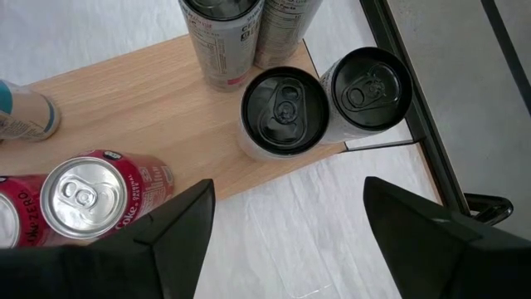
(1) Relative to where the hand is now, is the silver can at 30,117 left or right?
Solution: Left.
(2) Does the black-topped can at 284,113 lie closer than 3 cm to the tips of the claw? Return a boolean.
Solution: False
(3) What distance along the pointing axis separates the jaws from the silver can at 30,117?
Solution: 14.4 cm.
